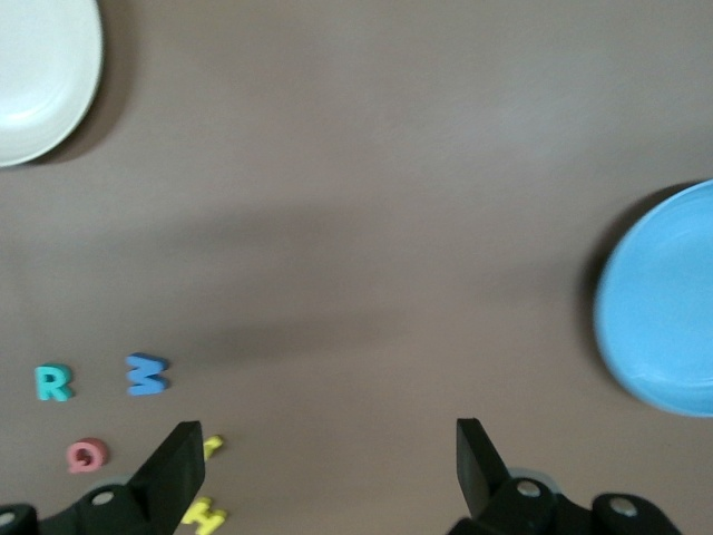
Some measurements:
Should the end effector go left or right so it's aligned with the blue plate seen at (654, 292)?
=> right
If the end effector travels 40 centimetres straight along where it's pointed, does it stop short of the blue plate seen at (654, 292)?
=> nope
